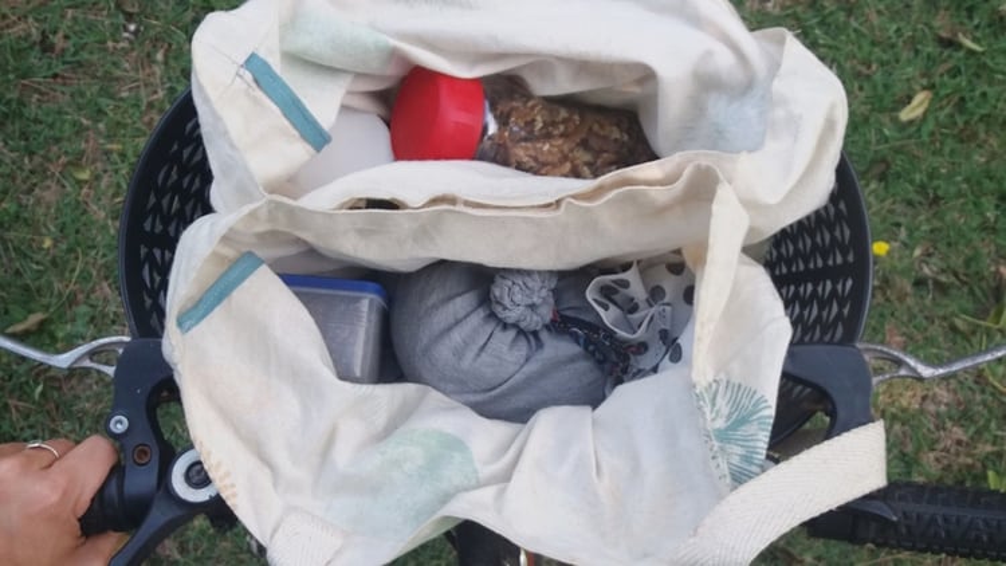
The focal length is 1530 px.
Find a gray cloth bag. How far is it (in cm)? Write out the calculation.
Location: (491, 345)
Edge pixels: (392, 307), (604, 385)
Size in pixels = √((604 − 392)² + (385 − 307)²) = 226 px
Actual size ≈ 12.1 cm
Distance from the camera = focal length × actual size / size in pixels = 1530 × 12.1 / 226 = 81.9 cm
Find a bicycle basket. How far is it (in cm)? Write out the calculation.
Location: (796, 252)
Edge pixels: (125, 209), (865, 285)
Size in pixels = √((865 − 125)² + (285 − 209)²) = 744 px
Actual size ≈ 40.4 cm
Distance from the camera = focal length × actual size / size in pixels = 1530 × 40.4 / 744 = 83.1 cm
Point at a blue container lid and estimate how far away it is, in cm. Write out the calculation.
Location: (334, 285)
Edge pixels: (279, 278), (386, 293)
Size in pixels = √((386 − 279)² + (293 − 278)²) = 108 px
Actual size ≈ 5.7 cm
Distance from the camera = focal length × actual size / size in pixels = 1530 × 5.7 / 108 = 80.8 cm
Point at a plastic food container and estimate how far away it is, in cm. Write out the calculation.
Location: (348, 322)
Edge pixels: (318, 276), (380, 380)
Size in pixels = √((380 − 318)² + (380 − 276)²) = 121 px
Actual size ≈ 6.3 cm
Distance from the camera = focal length × actual size / size in pixels = 1530 × 6.3 / 121 = 79.7 cm
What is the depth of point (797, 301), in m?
0.847
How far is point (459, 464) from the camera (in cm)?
71.8
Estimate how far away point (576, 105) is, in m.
0.845
